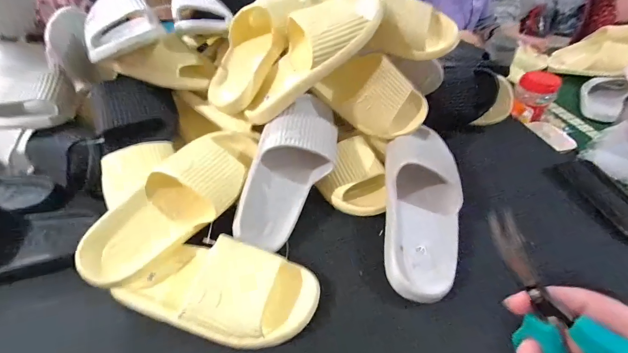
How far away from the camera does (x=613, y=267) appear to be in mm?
459

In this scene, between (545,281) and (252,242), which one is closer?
(252,242)

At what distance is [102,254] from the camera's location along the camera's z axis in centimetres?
34.8

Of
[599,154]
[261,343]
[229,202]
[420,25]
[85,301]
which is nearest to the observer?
[261,343]

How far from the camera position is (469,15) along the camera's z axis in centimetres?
122.9

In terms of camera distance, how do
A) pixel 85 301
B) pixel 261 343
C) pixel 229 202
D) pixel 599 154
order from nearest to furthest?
pixel 261 343, pixel 229 202, pixel 85 301, pixel 599 154

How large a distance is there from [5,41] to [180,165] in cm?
90.2

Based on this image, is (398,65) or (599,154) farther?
(599,154)

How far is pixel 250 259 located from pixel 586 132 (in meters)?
1.02

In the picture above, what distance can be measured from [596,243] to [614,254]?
0.085ft

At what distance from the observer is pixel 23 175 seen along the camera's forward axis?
523 mm

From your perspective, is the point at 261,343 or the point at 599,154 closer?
the point at 261,343

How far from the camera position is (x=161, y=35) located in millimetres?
489

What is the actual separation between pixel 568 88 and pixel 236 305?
4.409ft

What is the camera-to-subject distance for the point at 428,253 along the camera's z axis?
39.1 centimetres

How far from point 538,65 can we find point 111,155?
1316 mm

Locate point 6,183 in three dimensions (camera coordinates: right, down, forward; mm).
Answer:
(-518, 12, 489)

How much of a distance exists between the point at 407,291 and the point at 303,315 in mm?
130

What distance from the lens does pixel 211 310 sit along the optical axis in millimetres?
309

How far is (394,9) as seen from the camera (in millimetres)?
458

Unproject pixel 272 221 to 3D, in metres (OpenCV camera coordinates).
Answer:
(-0.059, 0.064, 0.414)

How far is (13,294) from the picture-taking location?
44.1 centimetres

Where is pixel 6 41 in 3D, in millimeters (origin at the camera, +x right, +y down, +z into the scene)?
(-871, -381, 823)
